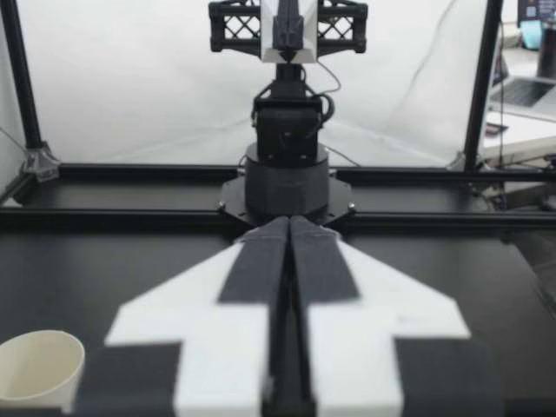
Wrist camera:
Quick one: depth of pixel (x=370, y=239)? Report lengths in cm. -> 62.0 cm or so.
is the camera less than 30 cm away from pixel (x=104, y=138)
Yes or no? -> No.
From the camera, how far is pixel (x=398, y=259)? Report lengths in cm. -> 58.0 cm from the camera.
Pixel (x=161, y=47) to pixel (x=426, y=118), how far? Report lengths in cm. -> I get 38.3 cm.
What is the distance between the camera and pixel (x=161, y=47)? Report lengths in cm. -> Somewhere near 73.1 cm.
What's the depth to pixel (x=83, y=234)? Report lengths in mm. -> Estimated at 622 mm.
